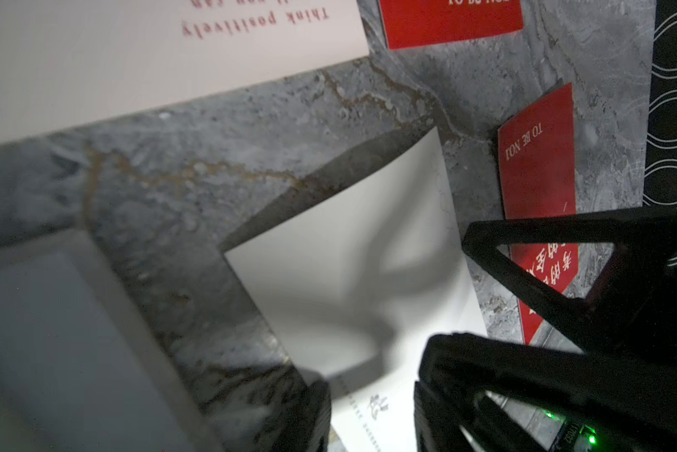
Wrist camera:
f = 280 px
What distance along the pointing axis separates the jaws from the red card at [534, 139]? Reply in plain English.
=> Only counting the approach direction, the red card at [534, 139] is forward of the fingertip plane by 11.4 cm.
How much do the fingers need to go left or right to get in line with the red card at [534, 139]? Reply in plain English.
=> The left/right gap between the gripper fingers and the red card at [534, 139] measures 9.7 cm right.
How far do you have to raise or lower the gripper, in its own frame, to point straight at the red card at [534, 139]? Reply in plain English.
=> In the gripper frame, the vertical correction needed to align with the red card at [534, 139] is 6.2 cm up.
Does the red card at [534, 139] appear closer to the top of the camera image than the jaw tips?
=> Yes.
